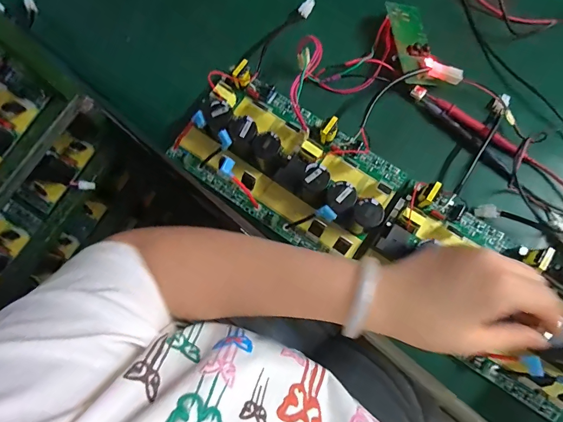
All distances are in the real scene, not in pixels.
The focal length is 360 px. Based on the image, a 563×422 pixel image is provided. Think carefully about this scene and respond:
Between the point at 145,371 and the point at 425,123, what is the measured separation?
0.38 meters

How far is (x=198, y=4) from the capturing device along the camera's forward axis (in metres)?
0.51

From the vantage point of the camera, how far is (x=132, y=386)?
0.21 metres

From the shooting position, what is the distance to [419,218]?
373mm

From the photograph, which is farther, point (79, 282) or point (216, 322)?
point (216, 322)

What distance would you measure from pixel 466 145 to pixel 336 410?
31.4 cm

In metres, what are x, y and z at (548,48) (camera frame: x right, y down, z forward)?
(0.349, -0.212, 0.475)

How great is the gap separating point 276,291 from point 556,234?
11.92 inches

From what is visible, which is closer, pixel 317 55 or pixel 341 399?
pixel 341 399

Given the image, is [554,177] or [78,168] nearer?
[554,177]

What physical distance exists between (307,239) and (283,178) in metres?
0.07

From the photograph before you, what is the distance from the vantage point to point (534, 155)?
411 millimetres

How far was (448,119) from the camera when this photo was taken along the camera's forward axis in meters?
0.41

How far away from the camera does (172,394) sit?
209 mm

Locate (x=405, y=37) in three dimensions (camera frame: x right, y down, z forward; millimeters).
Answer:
(144, -202, 423)

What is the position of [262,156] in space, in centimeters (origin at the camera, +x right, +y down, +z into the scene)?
(-1.9, -5.6, 37.1)

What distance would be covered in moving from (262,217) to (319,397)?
0.19m

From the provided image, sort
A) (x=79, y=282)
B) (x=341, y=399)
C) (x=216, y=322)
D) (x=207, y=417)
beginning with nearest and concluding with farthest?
(x=207, y=417), (x=79, y=282), (x=341, y=399), (x=216, y=322)

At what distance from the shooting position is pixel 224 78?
1.414ft

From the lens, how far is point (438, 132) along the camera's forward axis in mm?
420

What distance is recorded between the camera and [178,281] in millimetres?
302

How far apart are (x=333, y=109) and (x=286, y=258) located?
8.59 inches

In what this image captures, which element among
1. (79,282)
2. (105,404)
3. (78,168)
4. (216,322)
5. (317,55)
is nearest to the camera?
(105,404)
